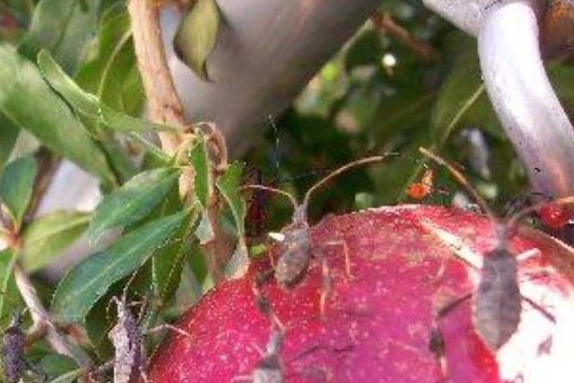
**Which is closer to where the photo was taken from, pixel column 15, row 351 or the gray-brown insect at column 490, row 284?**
gray-brown insect at column 490, row 284

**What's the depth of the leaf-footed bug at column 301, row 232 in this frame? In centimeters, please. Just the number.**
37.9

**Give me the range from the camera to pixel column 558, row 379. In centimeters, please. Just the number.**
35.8

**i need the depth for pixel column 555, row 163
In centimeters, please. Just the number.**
38.3

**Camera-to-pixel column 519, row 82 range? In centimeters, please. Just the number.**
38.6

